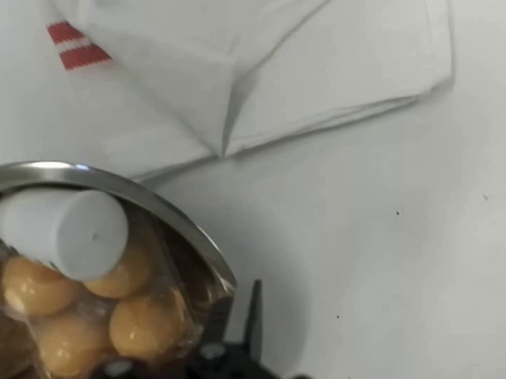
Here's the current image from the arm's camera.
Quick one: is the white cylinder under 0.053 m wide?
Yep
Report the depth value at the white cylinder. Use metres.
0.261 m
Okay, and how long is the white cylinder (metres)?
0.064 m
